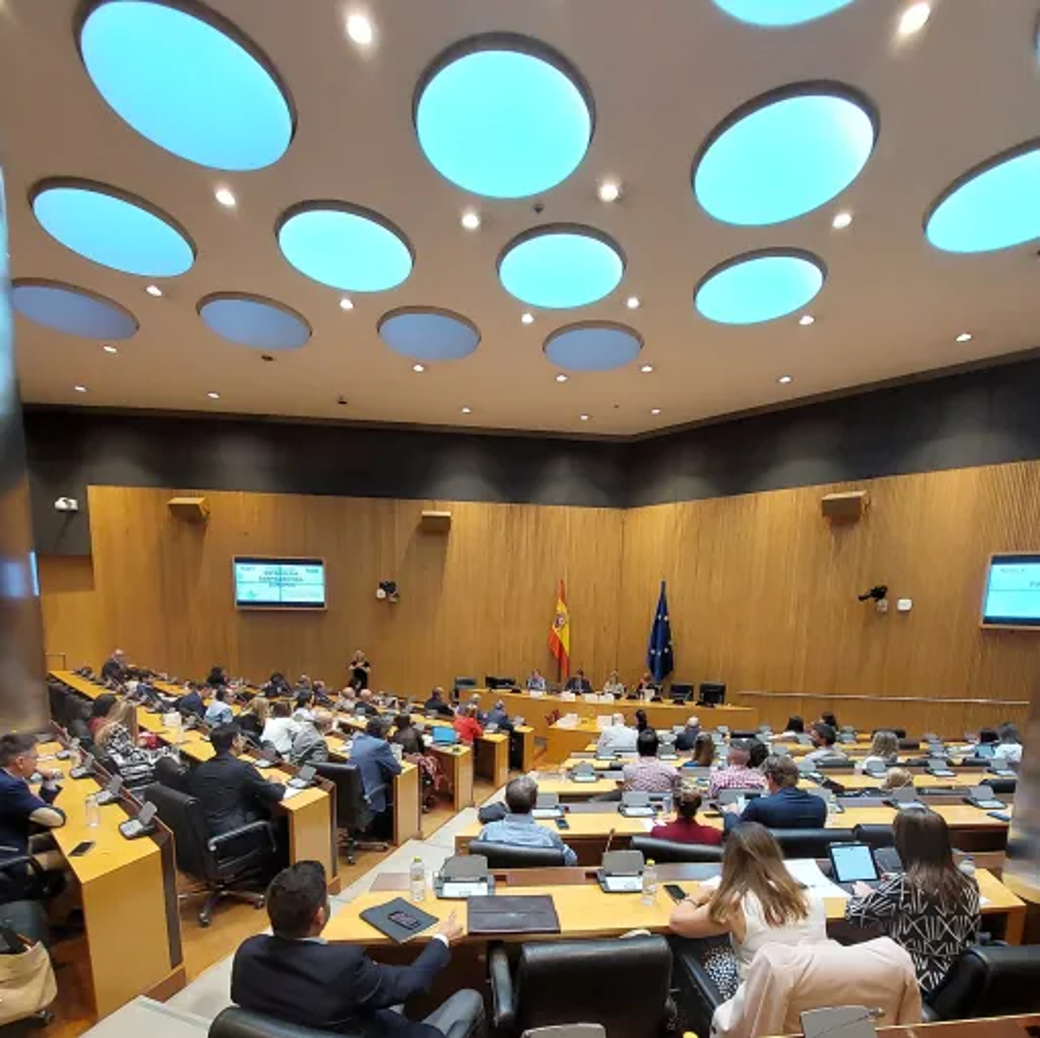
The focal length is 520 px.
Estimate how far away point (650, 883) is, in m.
2.395
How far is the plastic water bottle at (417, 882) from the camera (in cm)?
233.2
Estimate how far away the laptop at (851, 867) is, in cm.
248.6
